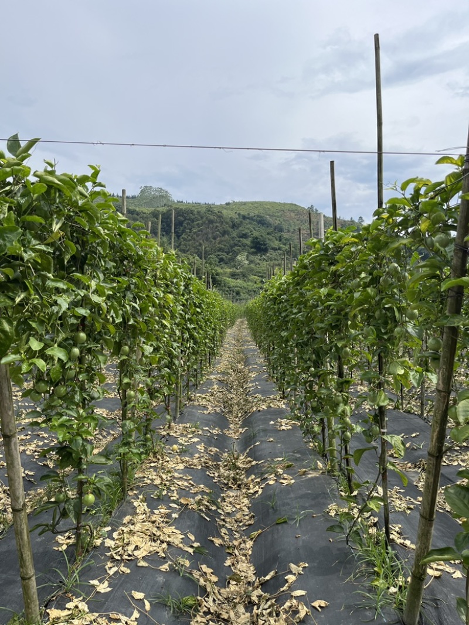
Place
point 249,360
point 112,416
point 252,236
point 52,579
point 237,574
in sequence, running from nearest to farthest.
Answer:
point 52,579, point 237,574, point 112,416, point 249,360, point 252,236

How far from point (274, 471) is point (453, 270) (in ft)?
12.0

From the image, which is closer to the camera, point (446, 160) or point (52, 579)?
point (446, 160)

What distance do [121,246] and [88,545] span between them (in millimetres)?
2299

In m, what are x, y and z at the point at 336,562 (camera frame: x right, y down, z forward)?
(0.75, 1.84, 3.00)

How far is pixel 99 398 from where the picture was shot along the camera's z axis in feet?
9.27

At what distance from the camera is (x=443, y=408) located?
1.87m

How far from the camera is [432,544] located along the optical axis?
3.39 metres

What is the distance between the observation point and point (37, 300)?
199cm

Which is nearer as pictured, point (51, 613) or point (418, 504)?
point (51, 613)

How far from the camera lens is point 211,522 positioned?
4.03 meters

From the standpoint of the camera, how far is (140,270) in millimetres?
3625

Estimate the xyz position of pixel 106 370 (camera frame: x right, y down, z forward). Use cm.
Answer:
(-324, 147, 1035)

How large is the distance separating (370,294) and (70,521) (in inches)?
125

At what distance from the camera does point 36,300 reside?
199cm

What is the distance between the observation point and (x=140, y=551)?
3.18 meters

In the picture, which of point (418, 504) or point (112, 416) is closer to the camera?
point (418, 504)

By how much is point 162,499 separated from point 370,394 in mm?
2539

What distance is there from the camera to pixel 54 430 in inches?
93.4

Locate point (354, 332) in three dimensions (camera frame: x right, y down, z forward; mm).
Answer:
(890, 147, 3023)

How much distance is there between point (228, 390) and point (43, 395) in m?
8.21

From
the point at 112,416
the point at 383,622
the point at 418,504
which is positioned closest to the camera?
the point at 383,622

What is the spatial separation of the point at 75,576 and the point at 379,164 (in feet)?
12.7
